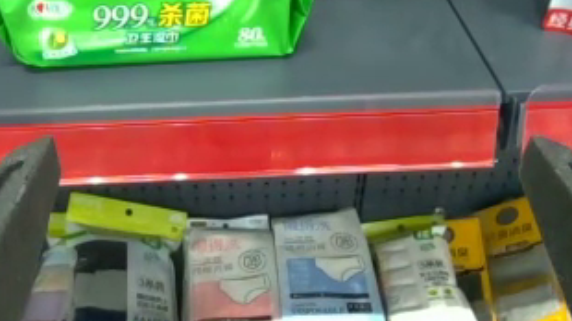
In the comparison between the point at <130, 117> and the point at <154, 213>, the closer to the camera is the point at <130, 117>.
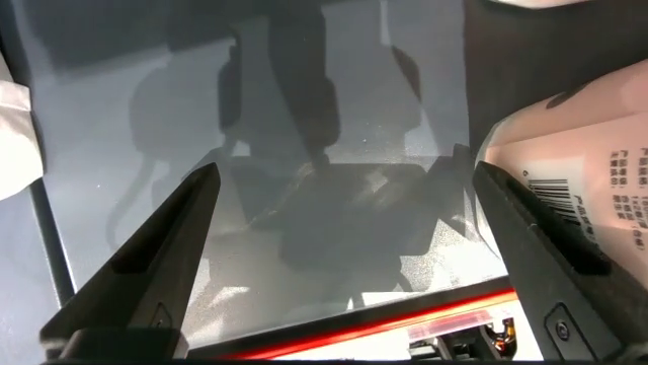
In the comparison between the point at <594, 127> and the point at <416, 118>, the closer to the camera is the point at <594, 127>.
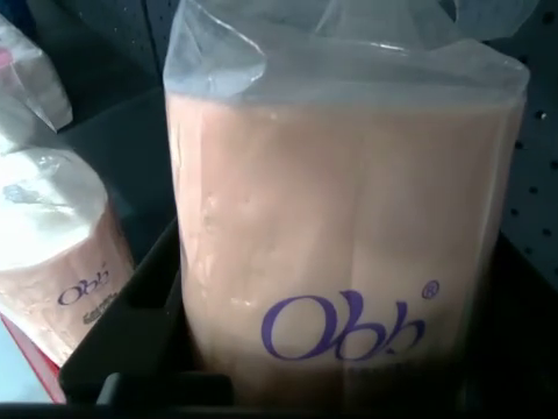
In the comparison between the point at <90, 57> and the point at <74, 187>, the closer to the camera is the point at <74, 187>.
